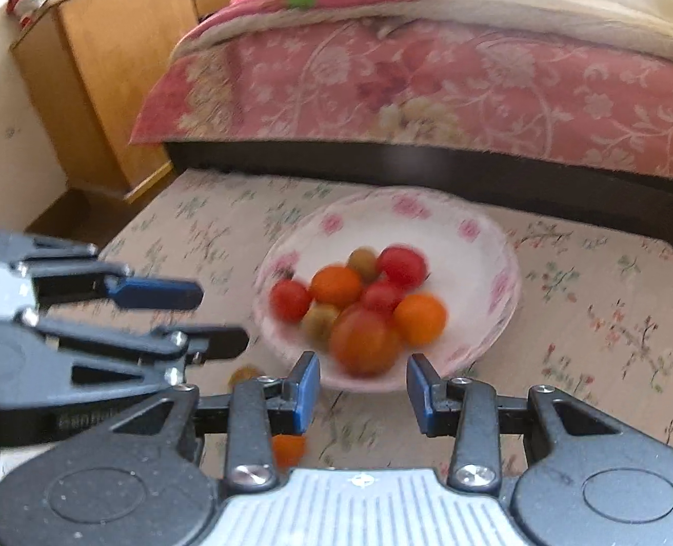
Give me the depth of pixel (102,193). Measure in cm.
85.7 centimetres.
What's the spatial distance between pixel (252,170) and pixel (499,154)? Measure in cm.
28.2 centimetres.
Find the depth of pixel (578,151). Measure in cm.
25.0 centimetres.
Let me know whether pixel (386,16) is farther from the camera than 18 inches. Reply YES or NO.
NO.
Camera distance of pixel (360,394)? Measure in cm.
23.1 centimetres.
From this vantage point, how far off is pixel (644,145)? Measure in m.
0.213 metres.
